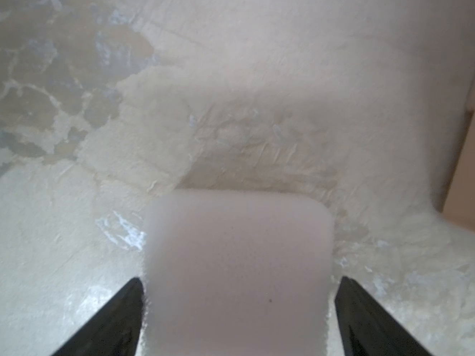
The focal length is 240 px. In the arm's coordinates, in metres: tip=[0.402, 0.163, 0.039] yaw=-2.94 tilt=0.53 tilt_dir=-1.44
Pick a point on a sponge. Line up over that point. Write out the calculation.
Sponge: at (238, 259)
Spot straight below the gripper: (243, 299)
Error right in the image ≈ -0.003 m
Error up in the image ≈ 0.016 m
Image right, in the arm's axes = (cos(yaw), sin(yaw)) = (cos(-2.94), sin(-2.94)) = (-0.980, -0.200)
Image up, in the arm's axes = (-sin(yaw), cos(yaw)) = (0.200, -0.980)
Move = error right * image right + error up * image up = -0.003 * (-0.980, -0.200) + 0.016 * (0.200, -0.980) = (0.006, -0.015) m
New position = tip + move = (0.402, 0.163) + (0.006, -0.015) = (0.408, 0.148) m
Length of the move = sqrt(0.006^2 + (-0.015)^2) = 0.016 m
Already lined up (within 0.02 m)? 0.016 < 0.02, so yes
